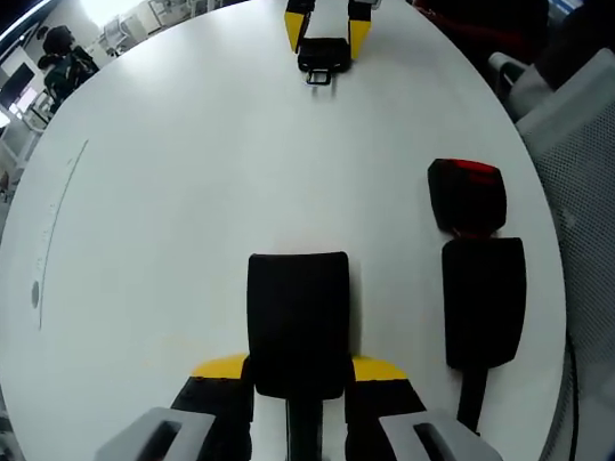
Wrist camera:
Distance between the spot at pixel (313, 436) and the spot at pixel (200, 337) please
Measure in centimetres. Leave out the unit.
10
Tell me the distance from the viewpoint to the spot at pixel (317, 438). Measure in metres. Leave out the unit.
0.09
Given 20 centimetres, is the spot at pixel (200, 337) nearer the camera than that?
yes
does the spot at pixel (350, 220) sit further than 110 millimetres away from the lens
yes
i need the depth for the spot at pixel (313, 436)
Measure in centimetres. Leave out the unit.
9
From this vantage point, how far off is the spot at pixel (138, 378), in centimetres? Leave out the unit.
13
